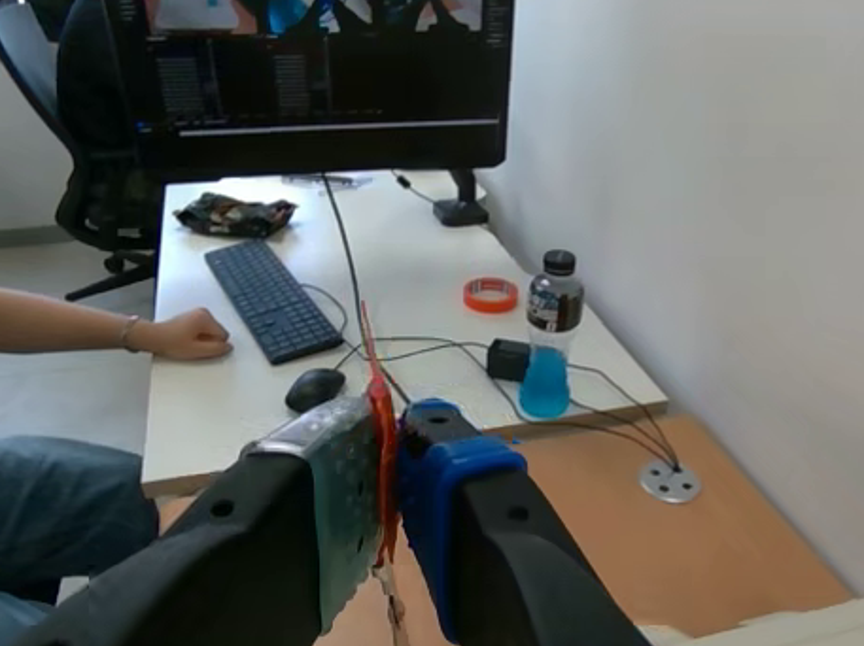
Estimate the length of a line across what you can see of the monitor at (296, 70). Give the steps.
Actual span ≈ 59.1 cm
Edge pixels: (121, 70), (509, 70)
Apparent span = 509 - 121 = 388 px
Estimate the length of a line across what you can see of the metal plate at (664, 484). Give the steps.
Actual span ≈ 7.1 cm
Edge pixels: (640, 476), (698, 490)
Apparent span = √((698 - 640)² + (490 - 476)²) = 60 px
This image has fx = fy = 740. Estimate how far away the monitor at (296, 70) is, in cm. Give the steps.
Depth = focal length · actual span / apparent span = 740 · 59.1 / 388 = 112.7 cm
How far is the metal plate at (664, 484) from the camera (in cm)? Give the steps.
Depth = focal length · actual span / apparent span = 740 · 7.1 / 60 = 87.6 cm
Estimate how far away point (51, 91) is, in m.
2.065
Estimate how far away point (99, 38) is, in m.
2.020
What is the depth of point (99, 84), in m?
2.054
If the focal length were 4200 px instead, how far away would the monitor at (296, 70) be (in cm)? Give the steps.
Depth = focal length · actual span / apparent span = 4200 · 59.1 / 388 = 639.7 cm
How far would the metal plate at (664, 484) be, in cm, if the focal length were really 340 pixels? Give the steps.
Depth = focal length · actual span / apparent span = 340 · 7.1 / 60 = 40.2 cm
